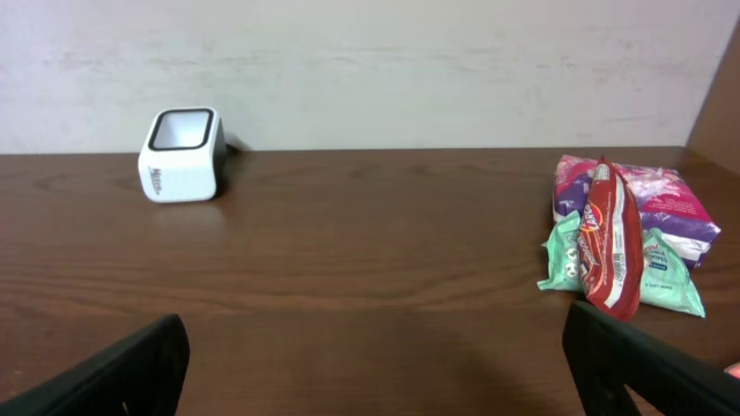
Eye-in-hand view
Taking depth into account, the spot at pixel (525, 331) and the spot at pixel (668, 110) are forty-nine centimetres apart.
The Euclidean distance from the spot at pixel (605, 74) to the spot at pixel (256, 179) measures fifty-two centimetres.
Taking depth into account, the spot at pixel (583, 224) and the spot at pixel (648, 294) are seven centimetres apart.
By my estimate, the spot at pixel (525, 331) is thirty centimetres from the camera.
The image puts the spot at pixel (256, 179) at a depth of fifty-two centimetres.
From the viewpoint of this photo, the spot at pixel (679, 331) is thirty centimetres away.
The spot at pixel (583, 224) is at a depth of thirty-three centimetres.
